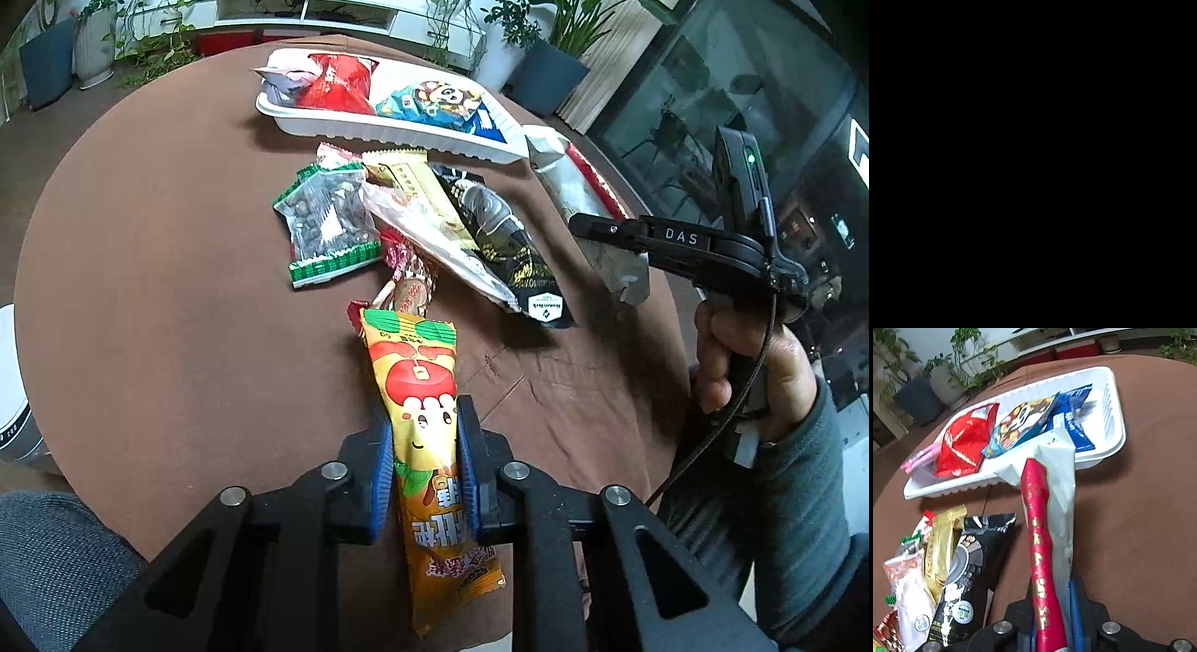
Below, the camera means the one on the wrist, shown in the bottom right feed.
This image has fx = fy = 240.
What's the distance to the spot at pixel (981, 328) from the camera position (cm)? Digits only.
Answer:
182.9
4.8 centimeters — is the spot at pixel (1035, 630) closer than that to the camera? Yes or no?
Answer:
no
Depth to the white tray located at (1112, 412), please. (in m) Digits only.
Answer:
0.212
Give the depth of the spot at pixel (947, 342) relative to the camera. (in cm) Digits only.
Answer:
189.1
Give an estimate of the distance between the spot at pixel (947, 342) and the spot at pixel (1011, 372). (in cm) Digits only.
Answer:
76.6
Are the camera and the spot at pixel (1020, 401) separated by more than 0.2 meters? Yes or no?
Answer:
yes
